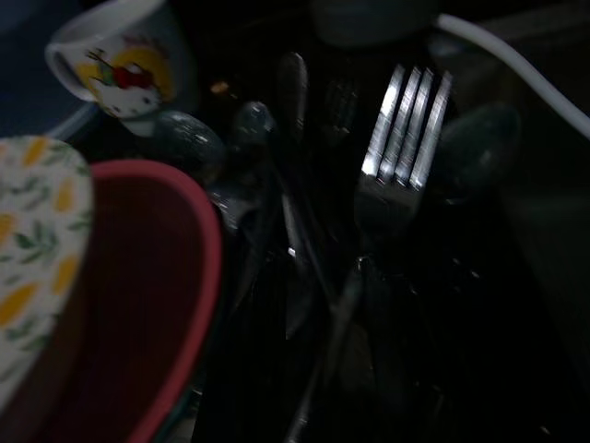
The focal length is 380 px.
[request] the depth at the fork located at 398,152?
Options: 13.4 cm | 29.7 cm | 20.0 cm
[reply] 13.4 cm
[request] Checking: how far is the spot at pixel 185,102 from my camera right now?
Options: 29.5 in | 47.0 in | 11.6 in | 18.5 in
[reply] 11.6 in
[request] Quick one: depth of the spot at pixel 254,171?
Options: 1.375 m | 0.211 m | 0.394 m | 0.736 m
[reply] 0.211 m
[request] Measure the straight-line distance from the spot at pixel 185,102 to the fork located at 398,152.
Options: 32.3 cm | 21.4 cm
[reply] 21.4 cm
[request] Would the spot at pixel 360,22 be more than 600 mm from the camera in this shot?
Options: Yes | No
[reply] No
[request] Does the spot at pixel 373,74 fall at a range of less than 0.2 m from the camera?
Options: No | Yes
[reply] No
